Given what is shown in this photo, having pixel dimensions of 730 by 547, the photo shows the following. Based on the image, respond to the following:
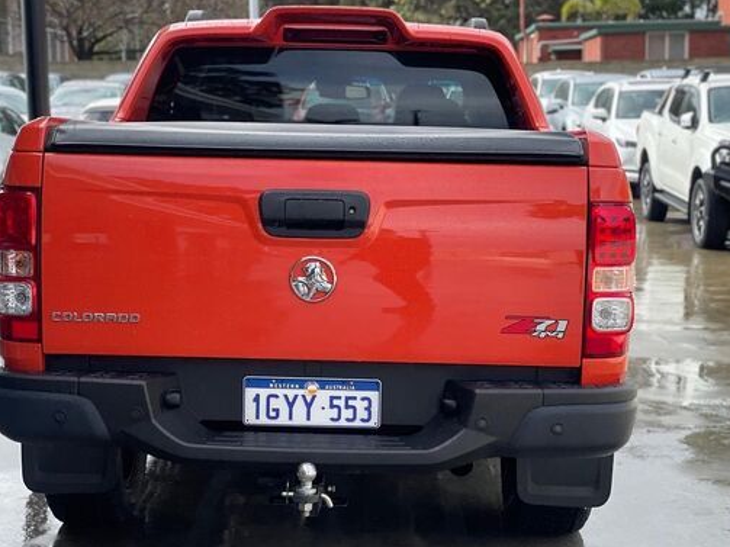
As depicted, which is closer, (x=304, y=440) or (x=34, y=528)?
(x=304, y=440)

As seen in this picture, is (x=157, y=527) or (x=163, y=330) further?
(x=157, y=527)

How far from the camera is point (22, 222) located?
442cm

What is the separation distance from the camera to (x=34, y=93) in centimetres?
1187

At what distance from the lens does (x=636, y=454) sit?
6.55 m

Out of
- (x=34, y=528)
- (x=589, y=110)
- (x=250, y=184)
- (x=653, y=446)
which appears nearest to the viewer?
(x=250, y=184)

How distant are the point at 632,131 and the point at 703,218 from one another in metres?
5.84

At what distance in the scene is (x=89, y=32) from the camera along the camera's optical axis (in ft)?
173

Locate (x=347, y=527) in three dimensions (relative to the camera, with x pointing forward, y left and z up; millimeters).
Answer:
(5403, 67, -980)

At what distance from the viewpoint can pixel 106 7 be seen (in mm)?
49699

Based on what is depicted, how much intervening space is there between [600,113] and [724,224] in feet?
20.5

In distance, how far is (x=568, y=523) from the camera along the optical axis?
5.19m

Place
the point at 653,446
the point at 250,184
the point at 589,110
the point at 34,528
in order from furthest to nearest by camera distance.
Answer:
the point at 589,110, the point at 653,446, the point at 34,528, the point at 250,184

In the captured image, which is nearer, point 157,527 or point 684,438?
point 157,527

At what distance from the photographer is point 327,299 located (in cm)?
440

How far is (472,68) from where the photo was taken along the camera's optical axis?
6.10 meters

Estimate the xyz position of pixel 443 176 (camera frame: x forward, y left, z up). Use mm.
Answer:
(4376, -244, 302)

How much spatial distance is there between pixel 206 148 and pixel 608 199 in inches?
49.8

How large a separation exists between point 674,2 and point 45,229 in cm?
7622

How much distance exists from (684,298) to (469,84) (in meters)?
5.74

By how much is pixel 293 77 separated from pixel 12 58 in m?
47.4

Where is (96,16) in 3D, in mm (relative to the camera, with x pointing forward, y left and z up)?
(50002, 9561, 9146)

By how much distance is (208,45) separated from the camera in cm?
606
